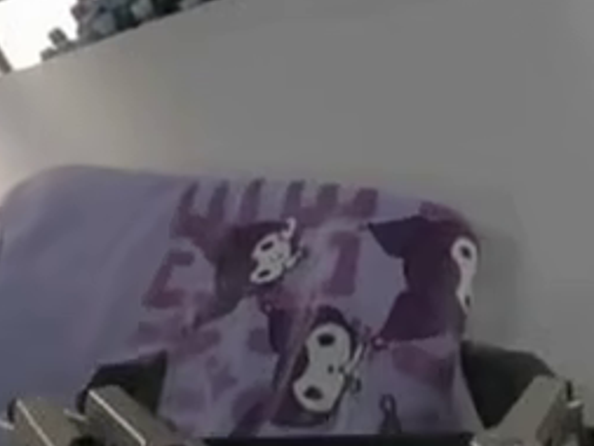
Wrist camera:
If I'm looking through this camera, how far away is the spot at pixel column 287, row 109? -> 15.6 inches
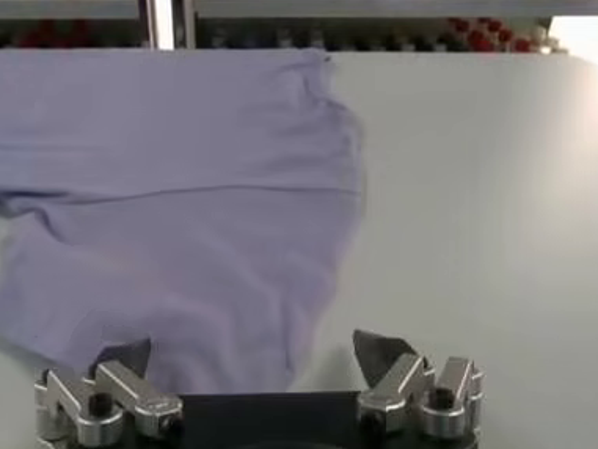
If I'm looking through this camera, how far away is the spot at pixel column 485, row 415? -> 8.9 inches
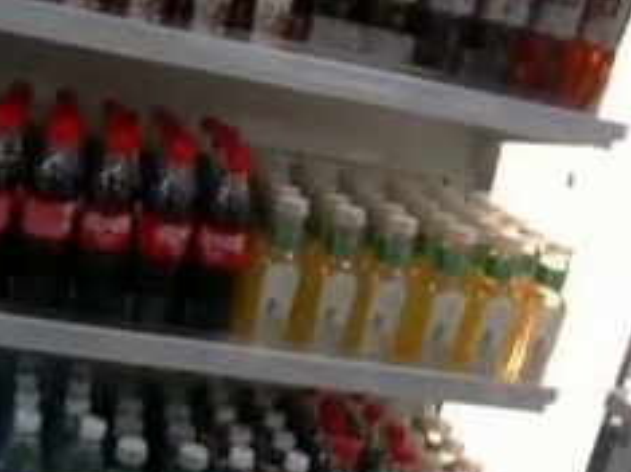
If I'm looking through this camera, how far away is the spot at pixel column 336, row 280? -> 44.1 inches
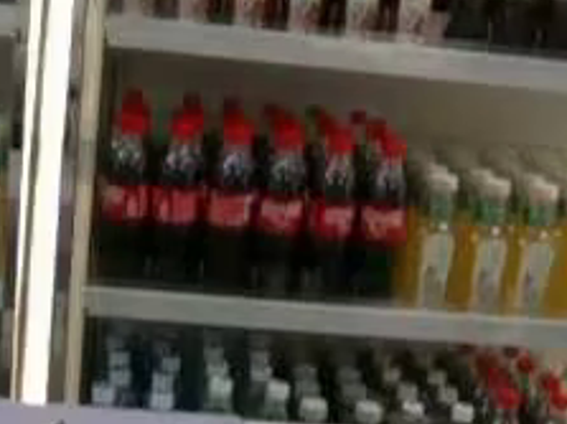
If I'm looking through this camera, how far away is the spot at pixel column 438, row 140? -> 40.4 inches
